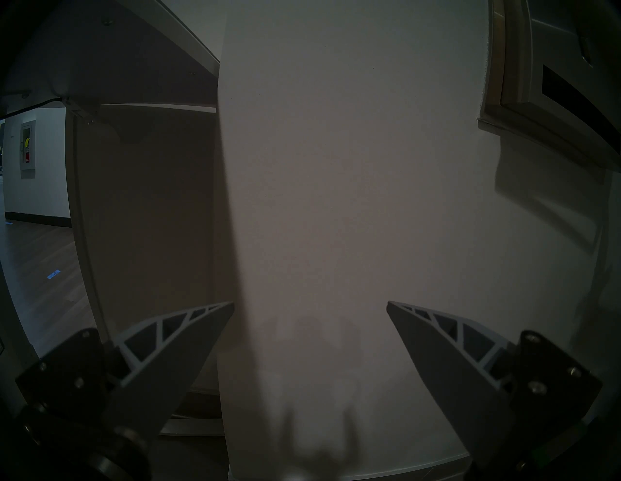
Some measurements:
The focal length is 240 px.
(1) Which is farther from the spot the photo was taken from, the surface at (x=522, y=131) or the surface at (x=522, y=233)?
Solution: the surface at (x=522, y=233)
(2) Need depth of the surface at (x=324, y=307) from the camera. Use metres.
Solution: 0.273 metres
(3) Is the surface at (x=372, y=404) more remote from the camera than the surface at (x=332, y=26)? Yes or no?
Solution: yes
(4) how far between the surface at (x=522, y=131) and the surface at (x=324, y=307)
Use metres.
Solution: 0.327 metres
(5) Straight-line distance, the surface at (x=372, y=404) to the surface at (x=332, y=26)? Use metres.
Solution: 0.470 metres
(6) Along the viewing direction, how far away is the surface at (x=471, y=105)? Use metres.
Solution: 0.231 metres
